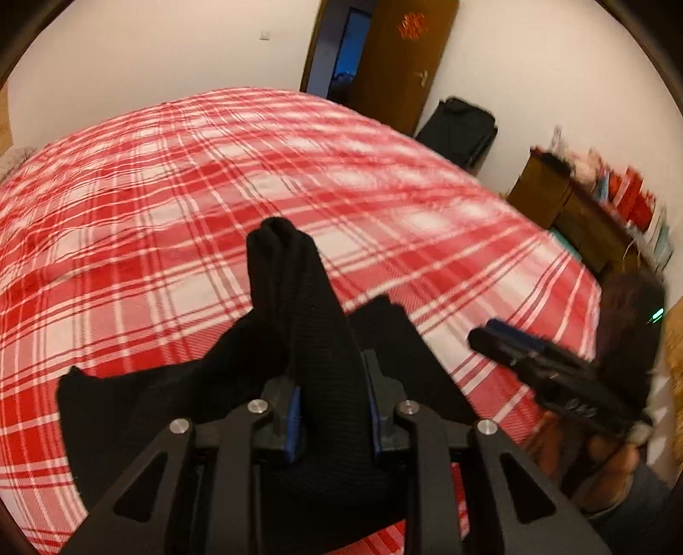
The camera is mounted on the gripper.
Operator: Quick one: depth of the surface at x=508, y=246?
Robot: 35.6 centimeters
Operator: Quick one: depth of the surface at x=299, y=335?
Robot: 11.2 centimeters
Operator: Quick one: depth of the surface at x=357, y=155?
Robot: 54.9 centimeters
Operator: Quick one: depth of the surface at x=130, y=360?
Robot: 17.0 centimeters
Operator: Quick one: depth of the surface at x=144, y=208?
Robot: 29.7 centimeters
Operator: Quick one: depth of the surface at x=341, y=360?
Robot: 10.7 centimeters
